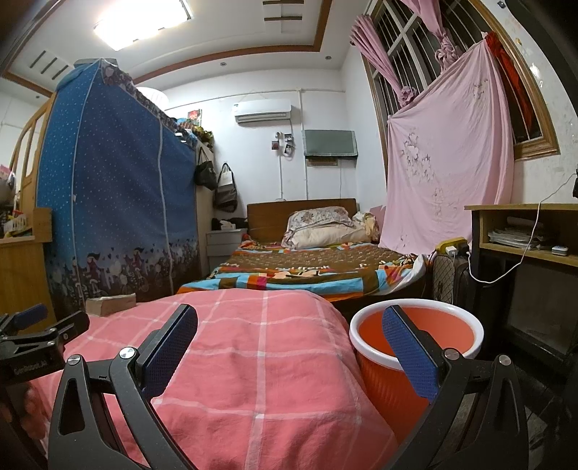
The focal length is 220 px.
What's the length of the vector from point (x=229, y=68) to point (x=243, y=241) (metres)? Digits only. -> 2.73
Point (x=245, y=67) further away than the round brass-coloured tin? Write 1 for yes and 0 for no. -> Not in view.
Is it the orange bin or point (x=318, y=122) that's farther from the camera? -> point (x=318, y=122)
